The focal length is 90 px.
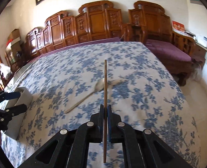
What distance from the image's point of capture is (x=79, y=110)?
192mm

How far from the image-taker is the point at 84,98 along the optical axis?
0.22m

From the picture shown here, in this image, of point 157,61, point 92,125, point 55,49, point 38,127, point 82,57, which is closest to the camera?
point 92,125

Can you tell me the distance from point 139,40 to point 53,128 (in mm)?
879

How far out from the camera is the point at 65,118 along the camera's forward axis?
0.583 feet

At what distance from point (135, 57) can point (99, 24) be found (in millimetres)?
991

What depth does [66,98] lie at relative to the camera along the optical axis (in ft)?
0.74

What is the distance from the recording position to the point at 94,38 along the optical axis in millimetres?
1109

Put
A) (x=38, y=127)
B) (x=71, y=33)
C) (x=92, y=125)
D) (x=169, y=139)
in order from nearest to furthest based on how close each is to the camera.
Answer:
(x=92, y=125) < (x=169, y=139) < (x=38, y=127) < (x=71, y=33)

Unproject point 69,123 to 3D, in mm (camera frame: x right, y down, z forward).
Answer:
(-79, 90, 168)

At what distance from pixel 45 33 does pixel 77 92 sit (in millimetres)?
1616

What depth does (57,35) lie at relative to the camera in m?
1.11

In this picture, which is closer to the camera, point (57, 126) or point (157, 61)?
point (57, 126)

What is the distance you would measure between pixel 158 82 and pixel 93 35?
3.784 feet

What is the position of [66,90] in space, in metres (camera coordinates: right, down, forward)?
(-0.118, 0.021, 0.250)

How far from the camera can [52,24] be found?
3.269ft

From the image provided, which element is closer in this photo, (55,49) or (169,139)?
(169,139)

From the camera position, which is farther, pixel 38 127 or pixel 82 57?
pixel 82 57

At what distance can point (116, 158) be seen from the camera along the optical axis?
105 millimetres

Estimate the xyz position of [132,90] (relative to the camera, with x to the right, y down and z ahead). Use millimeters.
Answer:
(75, 18, 214)

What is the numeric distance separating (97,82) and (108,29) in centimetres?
108.0

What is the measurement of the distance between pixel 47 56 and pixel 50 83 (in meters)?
0.49

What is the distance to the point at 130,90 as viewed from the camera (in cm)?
21.7
